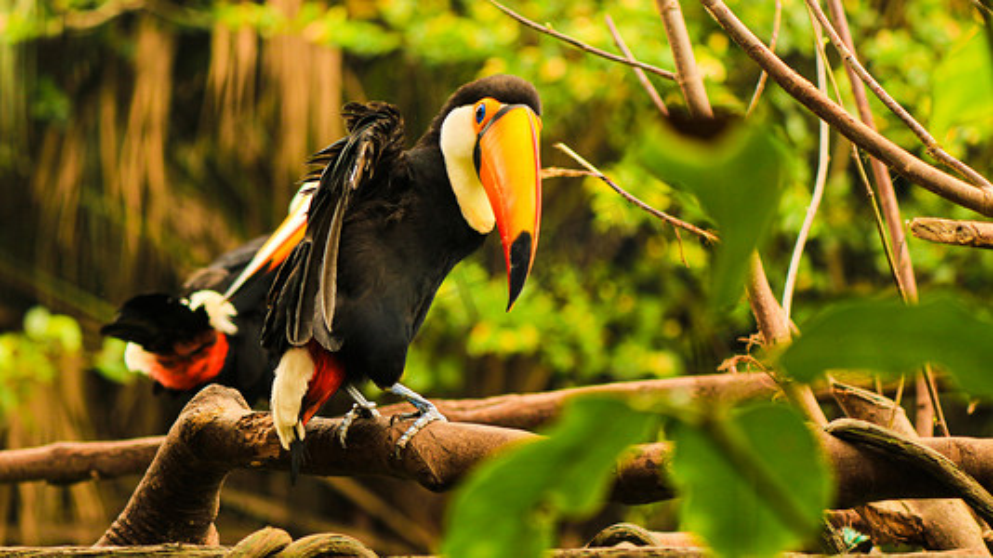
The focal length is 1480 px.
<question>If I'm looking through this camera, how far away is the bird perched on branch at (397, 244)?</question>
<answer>139.3 cm</answer>
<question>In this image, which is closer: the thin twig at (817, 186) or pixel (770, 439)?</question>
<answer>pixel (770, 439)</answer>
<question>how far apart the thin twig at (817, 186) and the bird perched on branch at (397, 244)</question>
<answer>40.5 cm</answer>
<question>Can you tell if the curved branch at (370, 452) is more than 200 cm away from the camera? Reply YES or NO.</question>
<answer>NO</answer>
